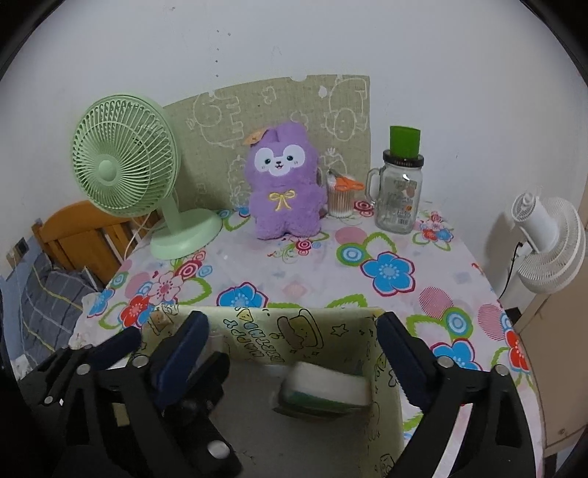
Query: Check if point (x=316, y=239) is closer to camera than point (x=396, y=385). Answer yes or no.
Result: No
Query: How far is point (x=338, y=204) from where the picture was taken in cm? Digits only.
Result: 42.5
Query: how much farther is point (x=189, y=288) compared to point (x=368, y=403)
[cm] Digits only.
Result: 19.8
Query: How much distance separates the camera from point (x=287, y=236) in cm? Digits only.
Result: 40.8
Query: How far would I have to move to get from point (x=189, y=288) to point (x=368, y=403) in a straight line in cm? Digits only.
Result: 30.0
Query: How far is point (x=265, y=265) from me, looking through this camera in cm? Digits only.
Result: 35.6
